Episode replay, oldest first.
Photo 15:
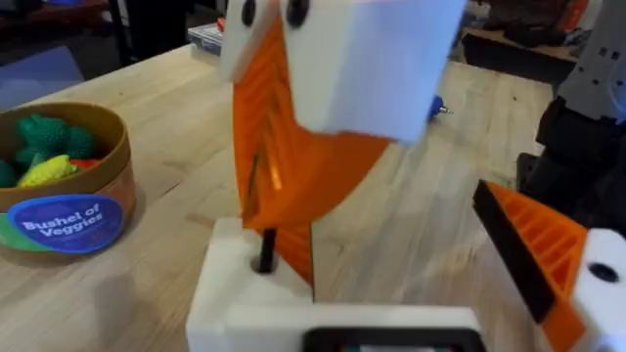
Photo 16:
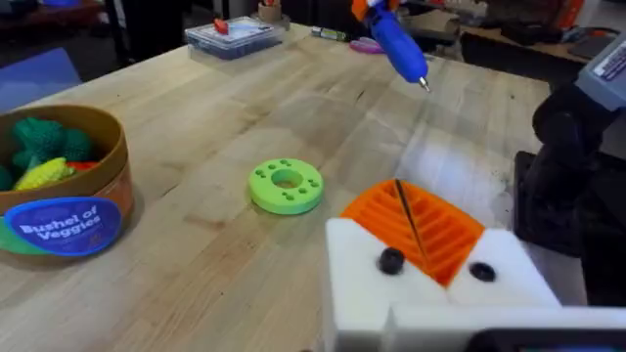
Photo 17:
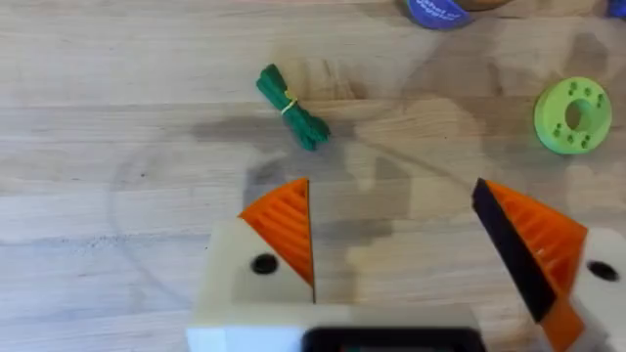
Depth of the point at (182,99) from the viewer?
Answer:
The scene depth at the point at (182,99) is 38.1 cm.
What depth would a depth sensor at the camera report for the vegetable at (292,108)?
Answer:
The vegetable at (292,108) is at a depth of 37.3 cm.
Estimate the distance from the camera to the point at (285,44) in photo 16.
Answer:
The image puts the point at (285,44) in photo 16 at a depth of 86.5 cm.
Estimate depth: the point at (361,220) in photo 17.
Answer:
The point at (361,220) in photo 17 appears at a camera distance of 41.4 cm.
